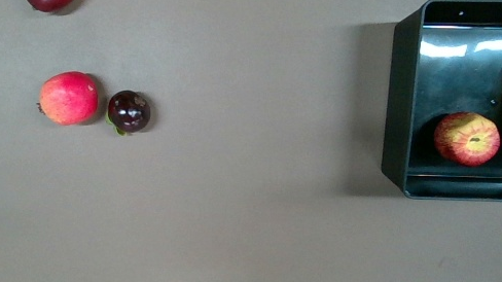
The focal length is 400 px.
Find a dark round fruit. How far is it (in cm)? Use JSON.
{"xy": [129, 111], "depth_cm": 55.5}
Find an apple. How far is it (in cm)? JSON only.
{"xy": [467, 138], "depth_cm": 51.4}
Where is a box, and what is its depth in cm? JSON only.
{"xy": [458, 47], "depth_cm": 56.3}
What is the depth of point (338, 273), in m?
0.634
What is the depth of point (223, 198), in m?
0.623
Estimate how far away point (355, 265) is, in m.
0.630
